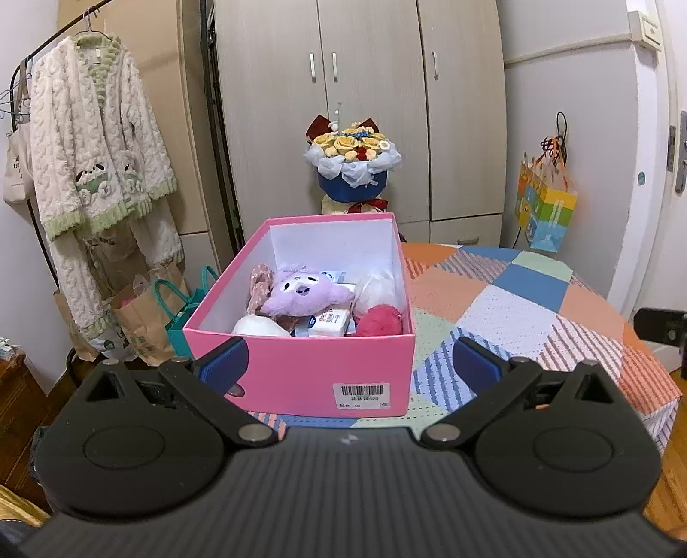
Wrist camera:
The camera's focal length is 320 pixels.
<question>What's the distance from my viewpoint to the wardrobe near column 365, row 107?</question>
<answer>Its depth is about 99.2 cm.</answer>
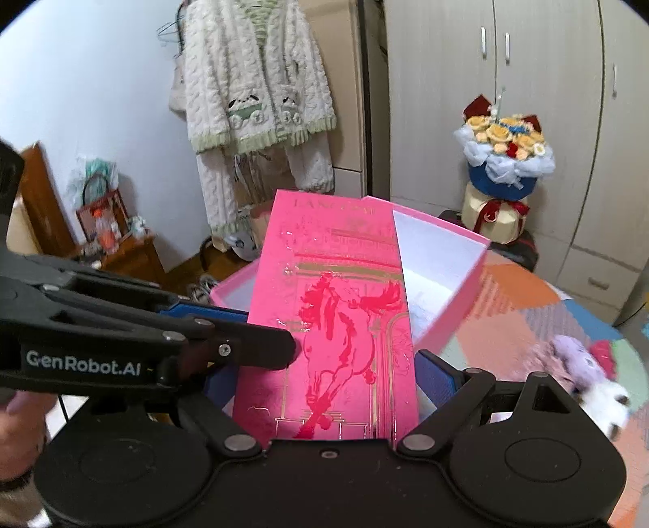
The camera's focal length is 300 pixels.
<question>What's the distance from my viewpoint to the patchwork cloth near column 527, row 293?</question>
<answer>Its depth is about 43.6 cm.</answer>
